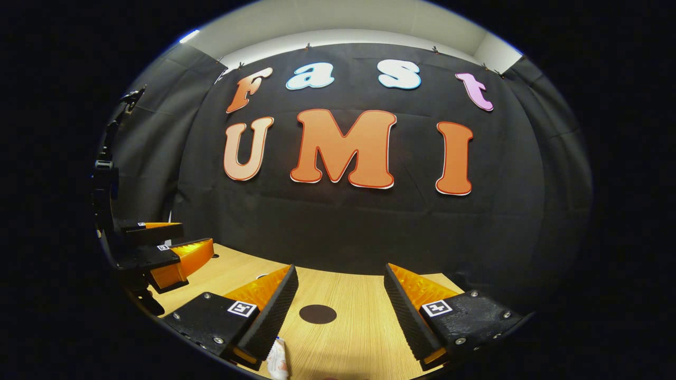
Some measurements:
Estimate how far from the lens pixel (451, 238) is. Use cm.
52.9 centimetres

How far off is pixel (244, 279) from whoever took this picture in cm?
49.6 centimetres

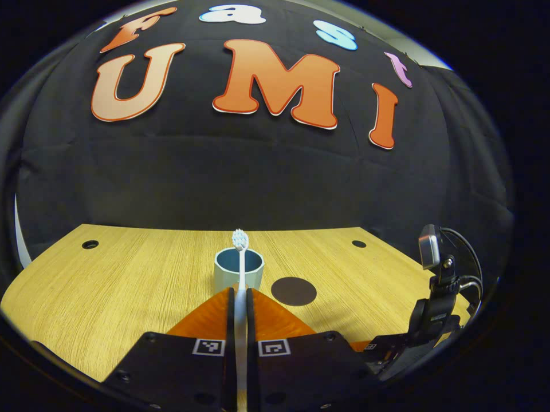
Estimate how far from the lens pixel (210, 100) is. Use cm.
41.2 centimetres

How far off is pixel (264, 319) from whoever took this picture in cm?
8.9 centimetres

